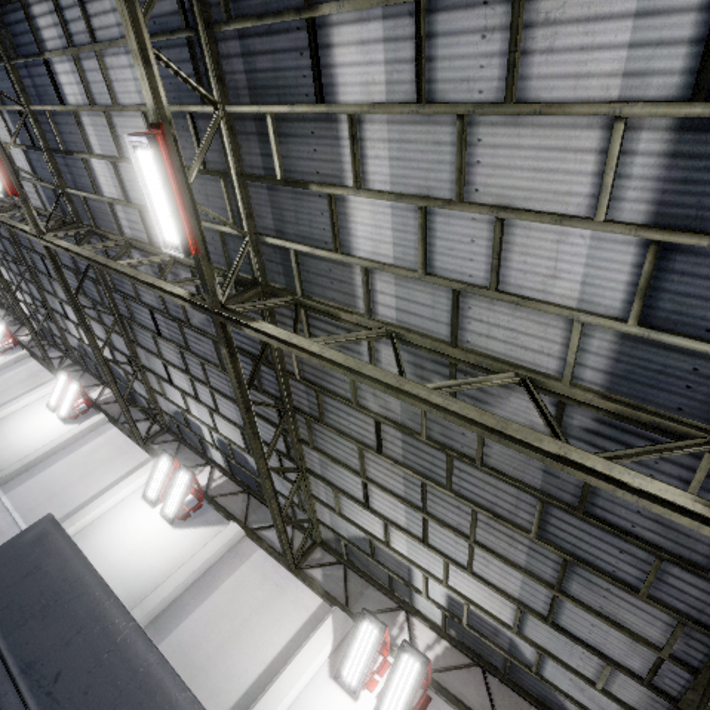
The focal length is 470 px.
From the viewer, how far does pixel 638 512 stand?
18.8 feet

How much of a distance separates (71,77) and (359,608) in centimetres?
1296

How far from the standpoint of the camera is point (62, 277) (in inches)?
499

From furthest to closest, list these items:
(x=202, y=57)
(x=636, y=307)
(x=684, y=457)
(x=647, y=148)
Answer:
(x=202, y=57), (x=684, y=457), (x=636, y=307), (x=647, y=148)

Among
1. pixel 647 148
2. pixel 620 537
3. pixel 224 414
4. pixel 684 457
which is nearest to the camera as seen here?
pixel 647 148

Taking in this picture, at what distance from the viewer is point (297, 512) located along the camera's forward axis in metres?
12.9

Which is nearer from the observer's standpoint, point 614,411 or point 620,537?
point 614,411

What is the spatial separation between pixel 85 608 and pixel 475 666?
1068 centimetres

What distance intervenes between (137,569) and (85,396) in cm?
932

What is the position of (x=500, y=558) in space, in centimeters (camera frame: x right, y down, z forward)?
(236, 333, 784)

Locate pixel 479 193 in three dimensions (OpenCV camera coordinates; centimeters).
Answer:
(130, -170, 504)

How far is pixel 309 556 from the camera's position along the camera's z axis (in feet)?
40.5

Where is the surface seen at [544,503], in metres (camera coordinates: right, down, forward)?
(2.61, 2.05, 6.64)

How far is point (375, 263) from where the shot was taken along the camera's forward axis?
637 cm

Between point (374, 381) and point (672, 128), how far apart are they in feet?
12.1

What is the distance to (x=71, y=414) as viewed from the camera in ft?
59.3

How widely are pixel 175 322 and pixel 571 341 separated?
9.47 m

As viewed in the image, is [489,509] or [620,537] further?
[489,509]

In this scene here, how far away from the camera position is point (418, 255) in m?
5.85

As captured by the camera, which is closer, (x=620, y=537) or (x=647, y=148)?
(x=647, y=148)

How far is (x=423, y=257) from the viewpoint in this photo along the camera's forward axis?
19.1ft

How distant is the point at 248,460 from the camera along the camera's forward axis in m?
13.4

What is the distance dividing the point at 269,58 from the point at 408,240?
287 cm
